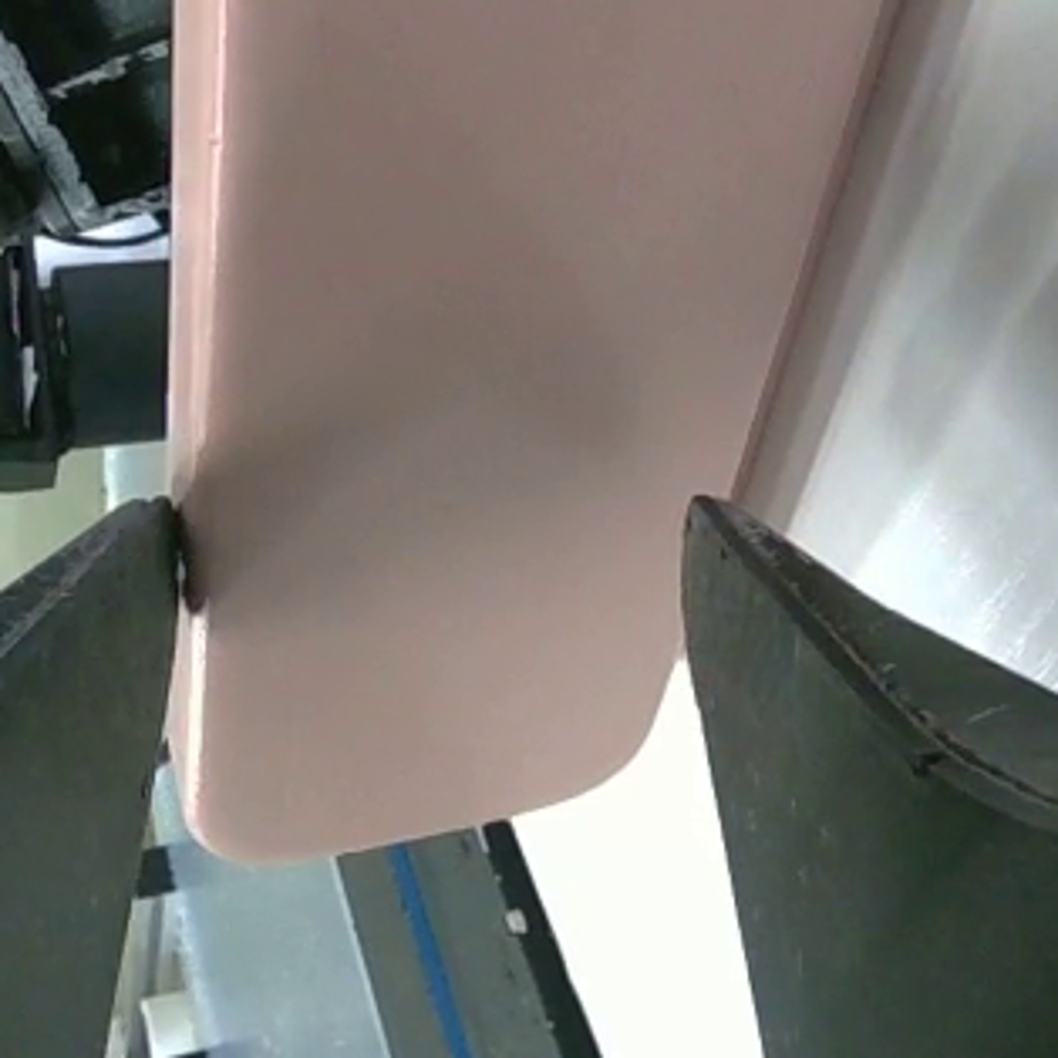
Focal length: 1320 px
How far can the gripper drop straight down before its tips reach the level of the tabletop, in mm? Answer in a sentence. To bring its tips level with the tabletop, the hand must descend 55 mm.
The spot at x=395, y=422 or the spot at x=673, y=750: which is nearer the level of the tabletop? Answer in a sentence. Of the spot at x=395, y=422 and the spot at x=673, y=750, the spot at x=673, y=750 is lower.
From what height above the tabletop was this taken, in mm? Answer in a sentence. The camera is 107 mm above the tabletop.
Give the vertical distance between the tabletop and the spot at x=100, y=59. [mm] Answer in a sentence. Relative to the tabletop, the height of the spot at x=100, y=59 is 72 mm.
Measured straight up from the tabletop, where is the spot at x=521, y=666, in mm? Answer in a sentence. The spot at x=521, y=666 is 38 mm above the tabletop.
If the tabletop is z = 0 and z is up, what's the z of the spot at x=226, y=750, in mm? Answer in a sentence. The spot at x=226, y=750 is 76 mm above the tabletop.
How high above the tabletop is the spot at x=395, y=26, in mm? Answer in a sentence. Relative to the tabletop, the height of the spot at x=395, y=26 is 65 mm.
